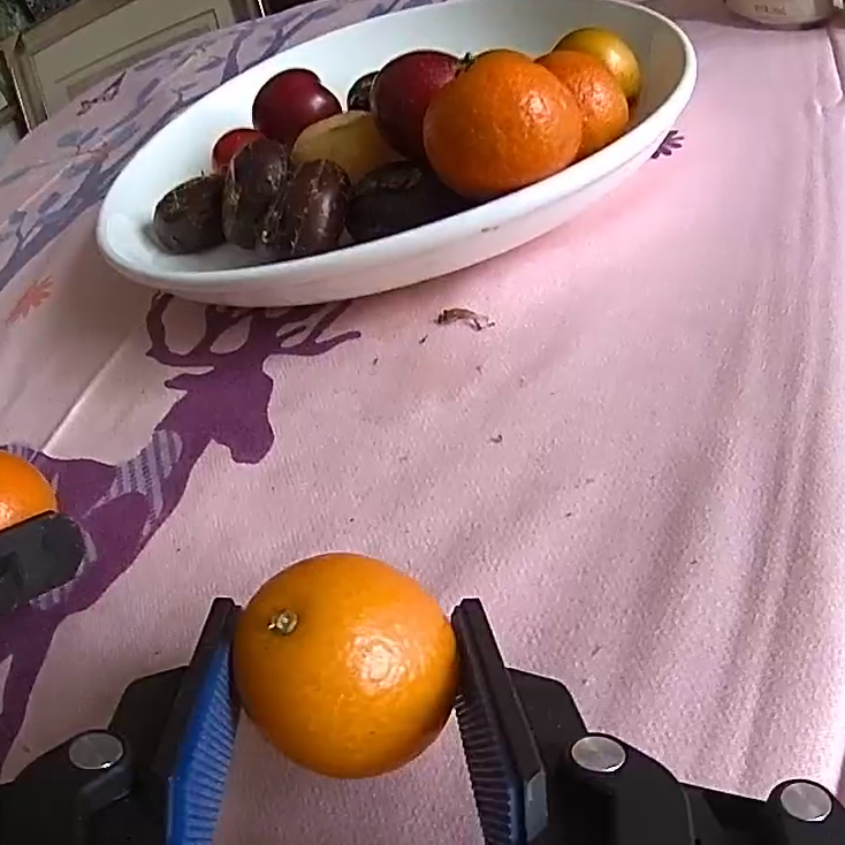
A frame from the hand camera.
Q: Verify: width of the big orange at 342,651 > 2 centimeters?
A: Yes.
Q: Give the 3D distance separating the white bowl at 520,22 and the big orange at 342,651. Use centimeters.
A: 33.6
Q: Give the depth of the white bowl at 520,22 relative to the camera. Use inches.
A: 12.3
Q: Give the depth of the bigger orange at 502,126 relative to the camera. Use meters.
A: 0.167
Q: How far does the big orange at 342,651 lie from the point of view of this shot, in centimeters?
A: 9.9
